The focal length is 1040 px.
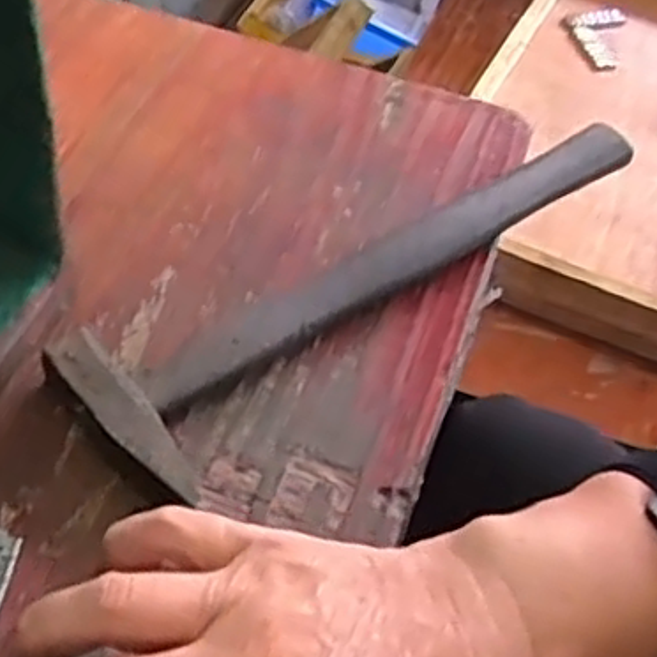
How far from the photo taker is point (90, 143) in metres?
0.454

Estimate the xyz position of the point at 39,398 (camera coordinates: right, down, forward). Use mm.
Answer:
(-103, 25, 369)

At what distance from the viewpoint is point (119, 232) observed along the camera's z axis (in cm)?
43.0

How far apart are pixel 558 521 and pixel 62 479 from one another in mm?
163

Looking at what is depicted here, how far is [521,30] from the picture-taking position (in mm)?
861

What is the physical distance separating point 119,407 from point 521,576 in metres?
0.143

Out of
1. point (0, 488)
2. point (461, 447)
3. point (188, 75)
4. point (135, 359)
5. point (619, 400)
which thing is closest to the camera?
point (0, 488)

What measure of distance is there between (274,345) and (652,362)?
39.6 cm

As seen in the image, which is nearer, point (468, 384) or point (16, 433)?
point (16, 433)

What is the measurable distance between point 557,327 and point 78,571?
0.453 metres

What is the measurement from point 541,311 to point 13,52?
1.501 ft

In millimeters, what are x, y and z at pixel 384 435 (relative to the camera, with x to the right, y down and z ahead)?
(20, 38, 373)

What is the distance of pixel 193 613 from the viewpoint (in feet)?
0.879

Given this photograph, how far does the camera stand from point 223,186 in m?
0.450

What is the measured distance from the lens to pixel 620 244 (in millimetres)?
724

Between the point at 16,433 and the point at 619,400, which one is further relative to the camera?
the point at 619,400

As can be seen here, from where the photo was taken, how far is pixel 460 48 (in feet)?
3.019

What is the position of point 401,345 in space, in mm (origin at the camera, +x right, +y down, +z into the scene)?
(28, 7, 402)

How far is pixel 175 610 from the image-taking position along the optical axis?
0.267 meters

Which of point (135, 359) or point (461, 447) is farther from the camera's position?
point (461, 447)

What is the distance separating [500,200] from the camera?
0.437 m

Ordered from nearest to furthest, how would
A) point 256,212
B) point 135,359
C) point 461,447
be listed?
point 135,359
point 256,212
point 461,447

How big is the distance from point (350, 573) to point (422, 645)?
0.029m
